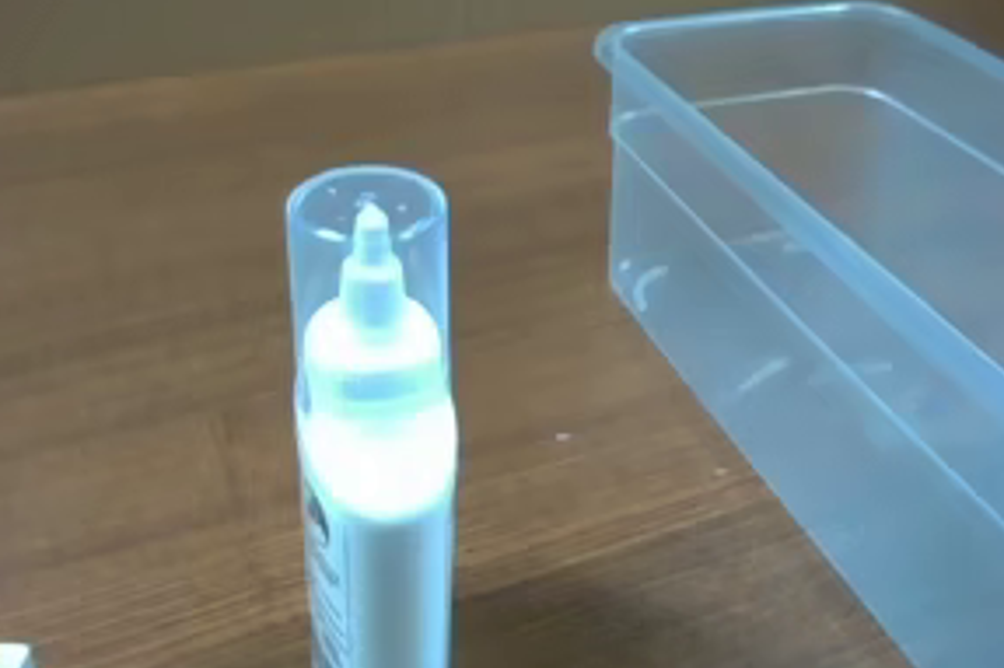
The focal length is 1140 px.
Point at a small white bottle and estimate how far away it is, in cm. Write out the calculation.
Pixel: (369, 218)
Edges: (303, 483), (454, 477)
Size in the image = √((454 - 303)² + (483 - 477)²) = 151 px
True size ≈ 2.8 cm
Depth = focal length × true size / size in the image = 1140 × 2.8 / 151 = 21.1 cm
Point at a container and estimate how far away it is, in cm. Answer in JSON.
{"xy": [974, 222], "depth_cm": 41.2}
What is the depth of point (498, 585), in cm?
31.2
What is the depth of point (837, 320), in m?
0.291
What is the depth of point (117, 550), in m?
0.316
